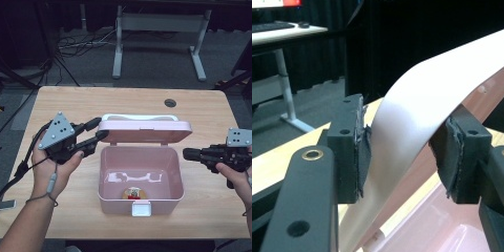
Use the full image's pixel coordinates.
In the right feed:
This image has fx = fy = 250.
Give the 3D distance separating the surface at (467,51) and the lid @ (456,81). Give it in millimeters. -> 25 mm.
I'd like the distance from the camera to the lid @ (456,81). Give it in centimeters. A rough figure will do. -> 9 cm.
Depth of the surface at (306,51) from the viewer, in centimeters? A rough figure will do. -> 229 cm.
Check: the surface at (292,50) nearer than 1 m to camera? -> No.
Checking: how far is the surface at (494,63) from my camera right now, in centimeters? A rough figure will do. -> 10 cm.
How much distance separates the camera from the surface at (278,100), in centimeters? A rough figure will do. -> 233 cm.
